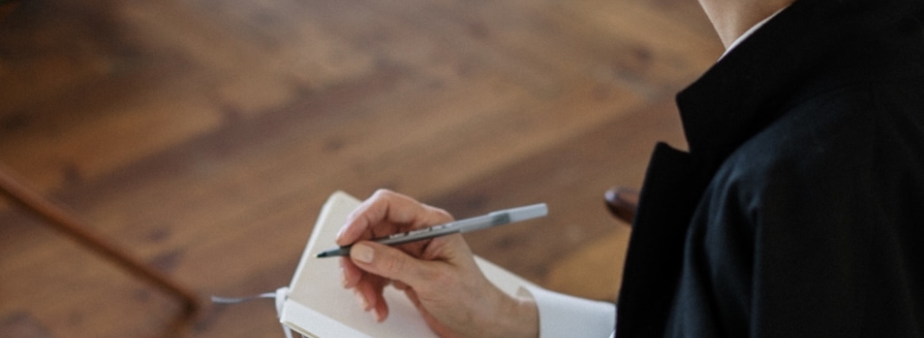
**Question:** Actual length of the pen, please.
**Answer:** 14.0cm

**Question:** Give the depth of the pen relative to the camera.
**Answer:** 92.4cm

